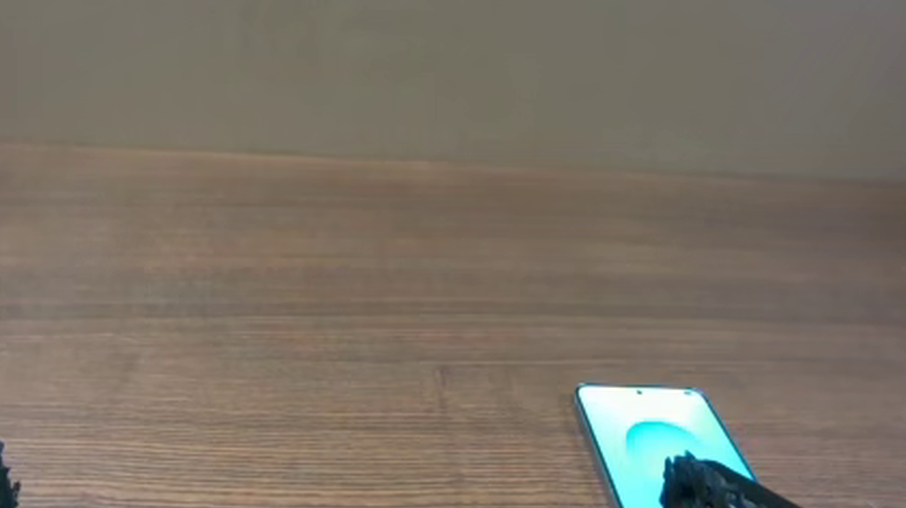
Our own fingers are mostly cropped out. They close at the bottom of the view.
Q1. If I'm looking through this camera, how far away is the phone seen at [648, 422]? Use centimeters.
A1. 33.7

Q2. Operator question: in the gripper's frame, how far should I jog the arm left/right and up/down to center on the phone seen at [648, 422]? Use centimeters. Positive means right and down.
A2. [14.4, 15.5]

